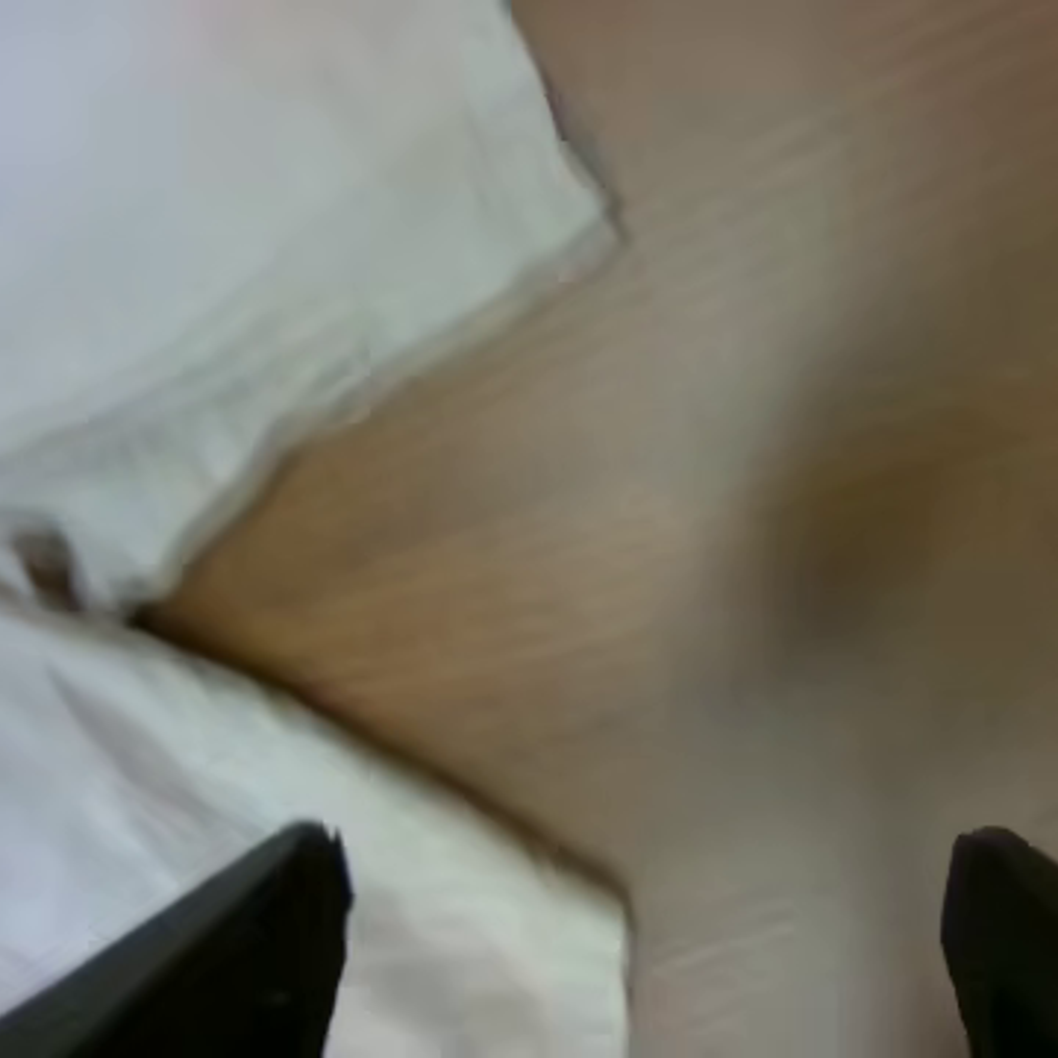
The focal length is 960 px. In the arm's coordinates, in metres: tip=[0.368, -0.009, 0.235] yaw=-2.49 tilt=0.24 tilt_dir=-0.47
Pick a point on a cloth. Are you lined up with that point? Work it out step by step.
Cloth: pixel (113, 224)
Going straight down, the gripper lands at: (723, 478)
Gap right in the picture ≈ -0.225 m
Gap up in the picture ≈ 0.090 m
Picture right, in the arm's axes = (cos(yaw), sin(yaw)) = (cos(-2.49), sin(-2.49)) = (-0.795, -0.606)
Picture up, in the arm's axes = (-sin(yaw), cos(yaw)) = (0.606, -0.795)
Move = gap right · picture right + gap up · picture up = -0.225 · (-0.795, -0.606) + 0.090 · (0.606, -0.795) = (0.233, 0.065) m
Goal = tip + move = (0.368, -0.009) + (0.233, 0.065) = (0.601, 0.056) m
Length of the move = √(0.233² + 0.065²) = 0.242 m
Lined up (within 0.02 m)? 0.242 ≥ 0.02, so no
